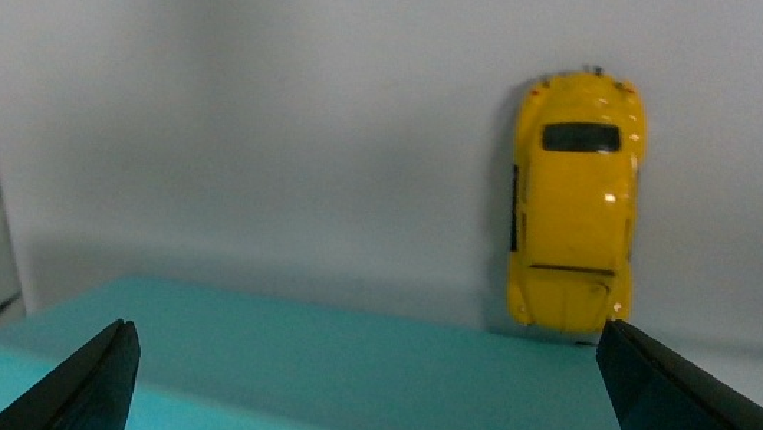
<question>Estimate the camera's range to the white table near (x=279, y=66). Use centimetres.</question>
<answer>around 27.3 centimetres</answer>
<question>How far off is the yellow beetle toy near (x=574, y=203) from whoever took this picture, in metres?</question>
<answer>around 0.198 metres</answer>
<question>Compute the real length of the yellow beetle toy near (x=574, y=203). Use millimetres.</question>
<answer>around 100 millimetres</answer>
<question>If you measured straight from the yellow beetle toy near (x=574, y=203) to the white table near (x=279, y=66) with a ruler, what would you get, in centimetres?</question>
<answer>around 14.5 centimetres</answer>
